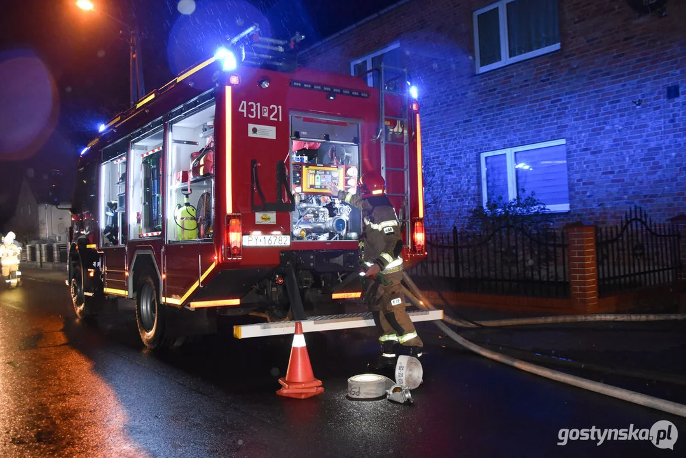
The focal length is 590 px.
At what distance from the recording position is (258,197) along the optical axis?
6148 millimetres

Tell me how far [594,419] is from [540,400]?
0.57m

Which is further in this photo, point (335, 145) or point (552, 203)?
point (552, 203)

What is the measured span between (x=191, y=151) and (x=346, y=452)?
4.82m

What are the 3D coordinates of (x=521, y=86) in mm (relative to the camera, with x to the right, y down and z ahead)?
(3588, -2854, 11938)

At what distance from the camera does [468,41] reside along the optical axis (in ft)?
42.2

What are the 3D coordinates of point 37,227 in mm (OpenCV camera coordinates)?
(-32459, -169, 63094)

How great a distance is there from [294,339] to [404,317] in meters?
1.25

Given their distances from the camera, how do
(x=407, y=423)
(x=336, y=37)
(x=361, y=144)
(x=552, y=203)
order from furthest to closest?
1. (x=336, y=37)
2. (x=552, y=203)
3. (x=361, y=144)
4. (x=407, y=423)

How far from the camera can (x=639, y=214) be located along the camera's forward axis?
10.0 metres

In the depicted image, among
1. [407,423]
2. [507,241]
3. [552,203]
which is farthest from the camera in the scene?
[552,203]

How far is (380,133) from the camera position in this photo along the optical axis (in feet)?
23.4

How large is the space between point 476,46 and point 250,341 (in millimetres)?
8285

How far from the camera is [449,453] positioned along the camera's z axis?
12.4 ft

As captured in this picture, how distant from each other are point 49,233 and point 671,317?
61.1m

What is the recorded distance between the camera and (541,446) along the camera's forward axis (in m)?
3.87

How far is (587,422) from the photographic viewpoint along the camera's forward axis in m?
4.30

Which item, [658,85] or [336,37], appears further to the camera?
[336,37]

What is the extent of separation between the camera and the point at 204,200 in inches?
270

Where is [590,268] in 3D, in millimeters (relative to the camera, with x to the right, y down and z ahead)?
(3428, 549, 8219)

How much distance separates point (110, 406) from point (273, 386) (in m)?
1.44

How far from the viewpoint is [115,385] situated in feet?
19.0

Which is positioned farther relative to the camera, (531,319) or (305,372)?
(531,319)
